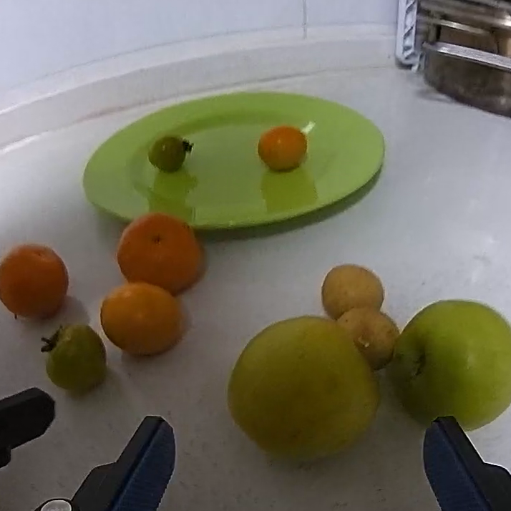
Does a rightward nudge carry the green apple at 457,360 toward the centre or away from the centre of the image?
Away from the centre

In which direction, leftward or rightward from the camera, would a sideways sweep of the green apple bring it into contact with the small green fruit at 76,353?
Leftward

